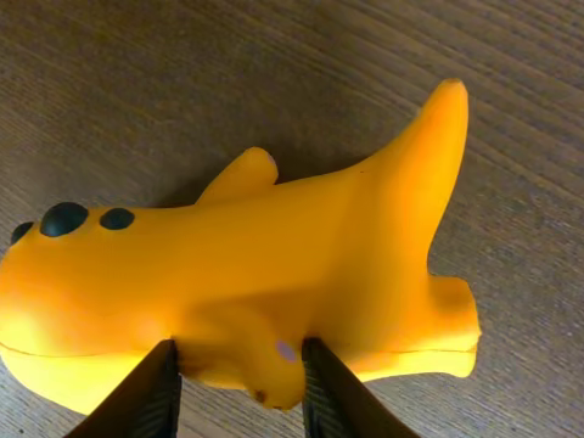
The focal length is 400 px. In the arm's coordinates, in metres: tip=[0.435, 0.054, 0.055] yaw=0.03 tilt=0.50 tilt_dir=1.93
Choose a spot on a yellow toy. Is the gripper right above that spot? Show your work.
Yellow toy: at (280, 263)
Where the gripper would land: (245, 352)
Offset right in the image ≈ 0.008 m
Offset up in the image ≈ 0.023 m
Image right, in the arm's axes = (cos(yaw), sin(yaw)) = (cos(0.03), sin(0.03)) = (1.000, 0.030)
Image up, in the arm's axes = (-sin(yaw), cos(yaw)) = (-0.030, 1.000)
Move = offset right · image right + offset up · image up = 0.008 · (1.000, 0.030) + 0.023 · (-0.030, 1.000) = (0.007, 0.023) m
Goal = tip + move = (0.435, 0.054) + (0.007, 0.023) = (0.442, 0.077) m
Distance to move = √(0.007² + 0.023²) = 0.024 m
Lined up (within 0.02 m)? 0.024 ≥ 0.02, so no
